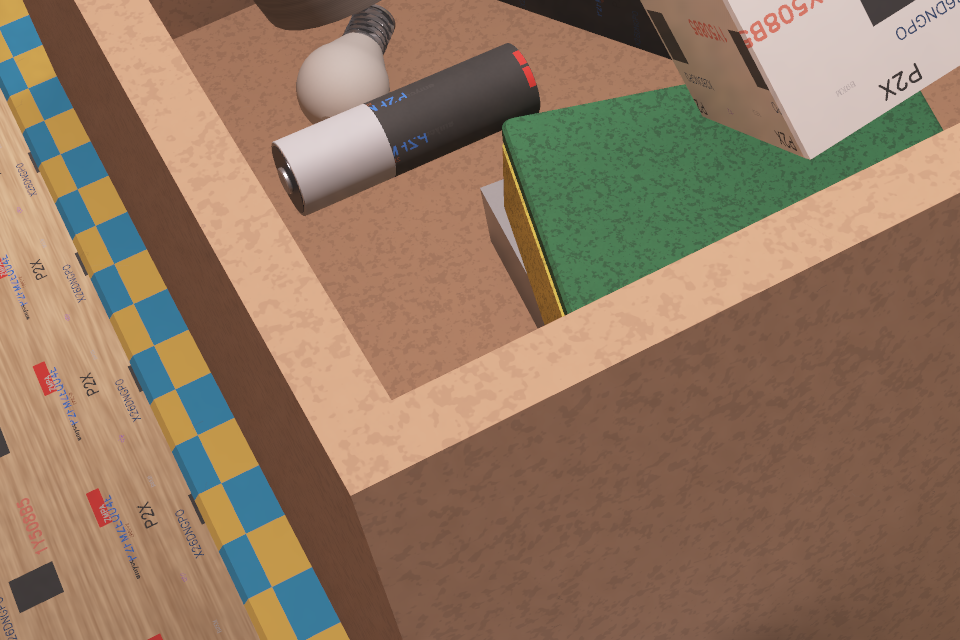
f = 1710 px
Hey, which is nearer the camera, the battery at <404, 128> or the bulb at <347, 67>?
battery
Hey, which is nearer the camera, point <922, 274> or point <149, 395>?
point <922, 274>
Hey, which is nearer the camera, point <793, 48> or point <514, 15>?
point <793, 48>
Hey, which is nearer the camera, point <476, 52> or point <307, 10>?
point <307, 10>
